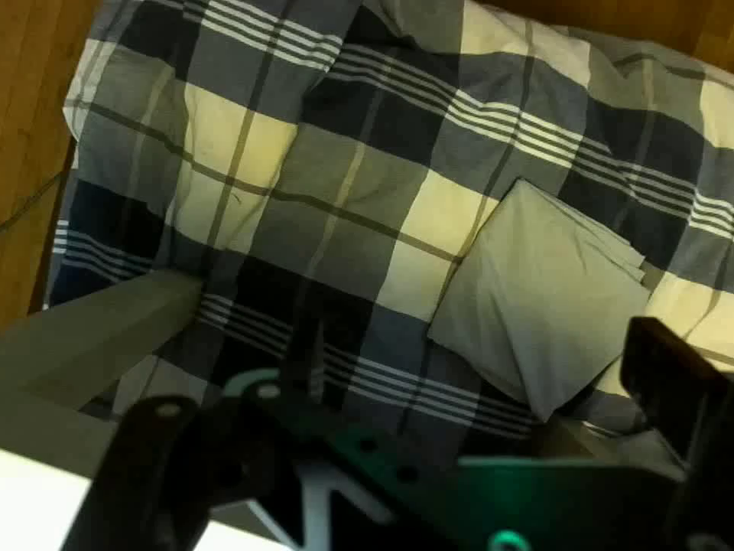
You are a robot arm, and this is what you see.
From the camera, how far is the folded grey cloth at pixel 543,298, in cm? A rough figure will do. The depth is 58 cm.
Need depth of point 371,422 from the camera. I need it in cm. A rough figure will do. It's about 57 cm away.
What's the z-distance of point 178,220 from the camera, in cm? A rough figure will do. It's roughly 58 cm from the lens.
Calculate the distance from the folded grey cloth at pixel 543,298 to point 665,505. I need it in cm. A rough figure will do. That's roughly 52 cm.
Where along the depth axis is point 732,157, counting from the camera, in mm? About 603 mm.
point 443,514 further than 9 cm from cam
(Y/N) N
